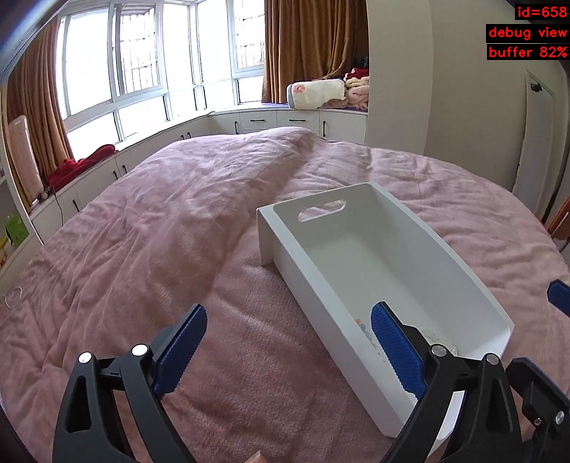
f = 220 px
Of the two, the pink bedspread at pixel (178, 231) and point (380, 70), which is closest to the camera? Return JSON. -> {"value": "pink bedspread at pixel (178, 231)"}
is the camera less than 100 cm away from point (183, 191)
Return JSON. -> {"value": true}
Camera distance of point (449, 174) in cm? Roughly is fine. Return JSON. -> {"value_cm": 58}
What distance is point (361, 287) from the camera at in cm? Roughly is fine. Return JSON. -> {"value_cm": 29}
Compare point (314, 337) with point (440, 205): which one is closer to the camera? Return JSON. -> {"value": "point (314, 337)"}
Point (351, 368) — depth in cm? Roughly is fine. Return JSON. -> {"value_cm": 17}
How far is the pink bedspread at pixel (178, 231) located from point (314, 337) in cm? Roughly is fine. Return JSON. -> {"value_cm": 27}
